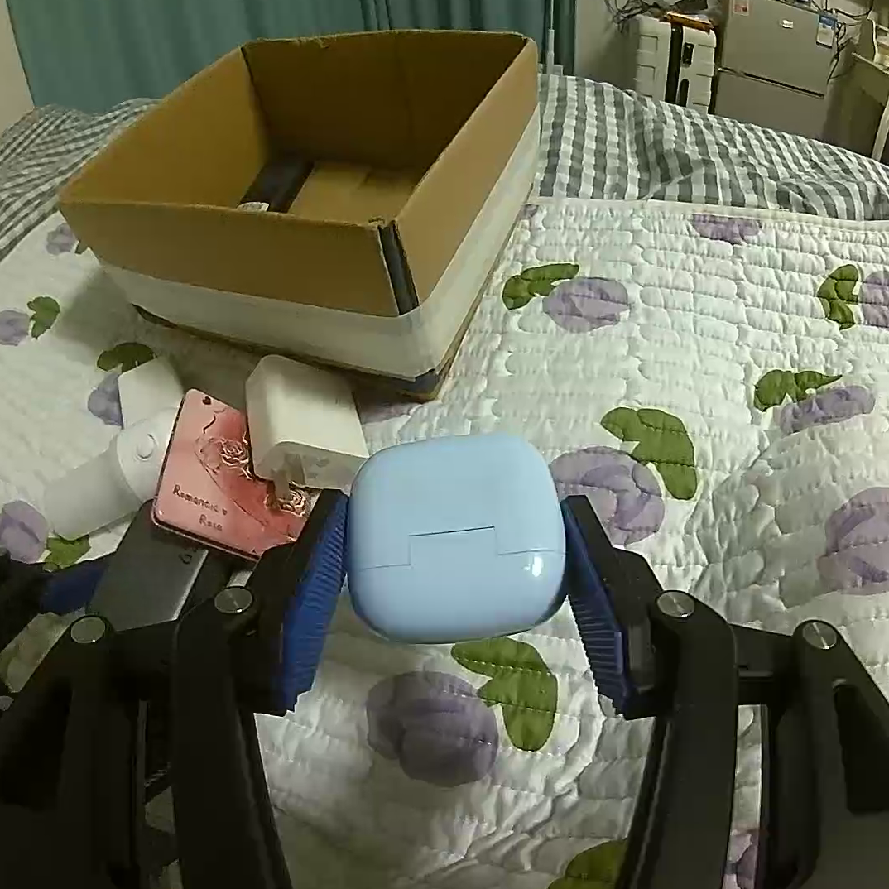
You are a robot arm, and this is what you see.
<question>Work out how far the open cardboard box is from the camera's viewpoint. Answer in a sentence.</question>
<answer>The open cardboard box has a depth from the camera of 347 mm.</answer>
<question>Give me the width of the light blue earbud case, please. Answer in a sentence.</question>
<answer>The width across the light blue earbud case works out to 45 mm.</answer>
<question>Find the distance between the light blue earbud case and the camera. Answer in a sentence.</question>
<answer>Measured from the camera, the light blue earbud case is 100 mm away.</answer>
